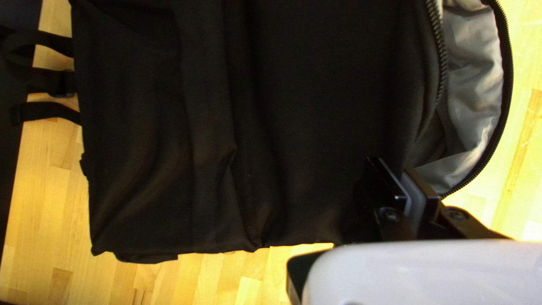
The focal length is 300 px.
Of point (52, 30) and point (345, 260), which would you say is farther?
point (52, 30)

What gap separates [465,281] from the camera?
0.229ft

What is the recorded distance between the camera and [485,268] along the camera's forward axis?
7.3 centimetres

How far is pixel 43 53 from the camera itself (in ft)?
1.254

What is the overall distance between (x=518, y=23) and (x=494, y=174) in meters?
0.187

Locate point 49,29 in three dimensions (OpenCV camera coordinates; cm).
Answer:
(-28.1, -16.4, 37.9)

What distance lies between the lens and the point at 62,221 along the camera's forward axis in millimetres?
404

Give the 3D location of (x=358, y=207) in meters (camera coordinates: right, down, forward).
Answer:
(0.044, 0.024, 0.145)

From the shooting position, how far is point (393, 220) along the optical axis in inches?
4.37

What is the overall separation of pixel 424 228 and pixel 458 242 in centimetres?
4.1

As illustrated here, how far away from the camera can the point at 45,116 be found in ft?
1.269

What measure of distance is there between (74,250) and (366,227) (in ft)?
1.422

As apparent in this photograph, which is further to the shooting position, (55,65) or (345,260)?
(55,65)

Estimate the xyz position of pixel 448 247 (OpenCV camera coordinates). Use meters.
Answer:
(0.048, 0.024, 0.080)

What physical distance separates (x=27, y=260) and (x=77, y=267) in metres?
0.071

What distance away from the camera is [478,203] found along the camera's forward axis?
386 millimetres

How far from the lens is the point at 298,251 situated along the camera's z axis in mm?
397

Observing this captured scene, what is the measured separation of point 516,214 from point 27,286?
26.40 inches

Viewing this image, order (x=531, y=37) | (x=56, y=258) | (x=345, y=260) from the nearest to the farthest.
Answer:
1. (x=345, y=260)
2. (x=531, y=37)
3. (x=56, y=258)

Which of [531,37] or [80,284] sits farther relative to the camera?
[80,284]

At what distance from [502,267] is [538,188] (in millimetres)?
423

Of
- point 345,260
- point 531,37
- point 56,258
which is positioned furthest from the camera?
point 56,258

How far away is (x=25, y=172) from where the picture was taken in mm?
399
